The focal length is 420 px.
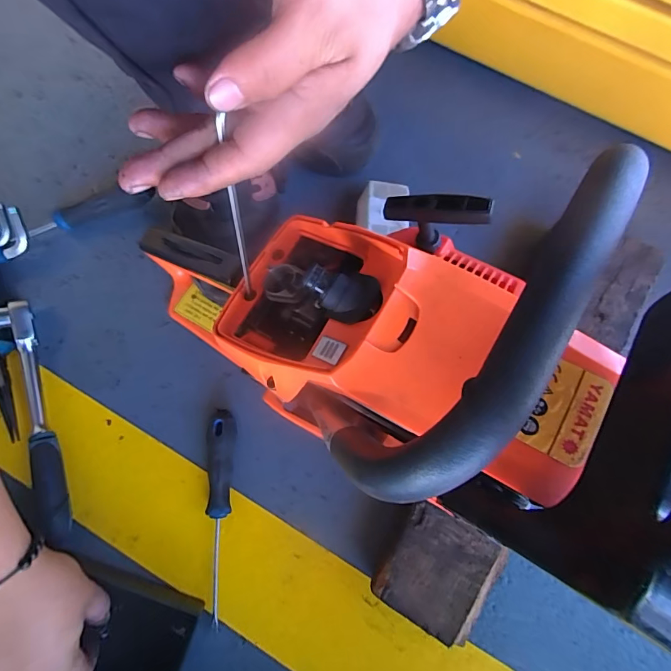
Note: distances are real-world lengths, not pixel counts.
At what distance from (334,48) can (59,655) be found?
1.382ft

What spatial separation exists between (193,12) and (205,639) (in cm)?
46.6

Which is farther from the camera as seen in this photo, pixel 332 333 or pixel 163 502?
pixel 163 502

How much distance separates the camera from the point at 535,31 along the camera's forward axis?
0.393 m

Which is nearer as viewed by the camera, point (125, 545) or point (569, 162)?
point (125, 545)

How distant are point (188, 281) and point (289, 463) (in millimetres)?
222

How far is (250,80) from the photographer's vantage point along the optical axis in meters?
0.183

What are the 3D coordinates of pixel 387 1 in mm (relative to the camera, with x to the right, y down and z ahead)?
(22, -145, 182)

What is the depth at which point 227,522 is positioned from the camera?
0.404 meters

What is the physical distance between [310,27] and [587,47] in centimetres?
34.8

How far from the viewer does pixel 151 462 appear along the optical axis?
425mm

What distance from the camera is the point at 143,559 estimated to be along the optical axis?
399 mm

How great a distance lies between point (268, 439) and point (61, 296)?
0.280 meters

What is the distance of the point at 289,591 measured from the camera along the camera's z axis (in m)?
0.400

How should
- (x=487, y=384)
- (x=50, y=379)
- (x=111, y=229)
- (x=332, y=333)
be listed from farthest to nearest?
(x=111, y=229) → (x=50, y=379) → (x=332, y=333) → (x=487, y=384)

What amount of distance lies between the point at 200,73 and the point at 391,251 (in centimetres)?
14.7

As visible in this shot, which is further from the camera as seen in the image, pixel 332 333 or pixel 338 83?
pixel 332 333

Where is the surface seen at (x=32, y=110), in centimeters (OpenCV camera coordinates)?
(-37.2, -27.5, 51.6)

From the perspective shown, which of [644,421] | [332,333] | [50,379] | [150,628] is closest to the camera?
[644,421]

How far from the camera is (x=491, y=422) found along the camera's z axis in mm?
152

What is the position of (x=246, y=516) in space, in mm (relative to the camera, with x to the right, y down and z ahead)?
(-87, 175, 408)

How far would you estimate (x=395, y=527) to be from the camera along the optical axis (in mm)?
403

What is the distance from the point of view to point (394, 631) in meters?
0.387
